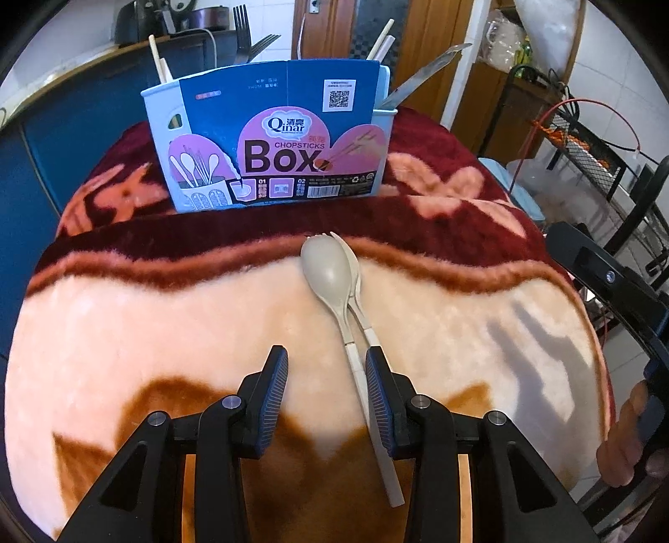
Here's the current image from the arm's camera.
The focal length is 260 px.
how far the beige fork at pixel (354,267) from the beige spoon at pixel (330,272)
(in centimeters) 1.5
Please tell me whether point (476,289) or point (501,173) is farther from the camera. point (501,173)
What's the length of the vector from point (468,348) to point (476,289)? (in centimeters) 4.9
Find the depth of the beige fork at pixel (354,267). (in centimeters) 15.6
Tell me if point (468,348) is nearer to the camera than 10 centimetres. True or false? false
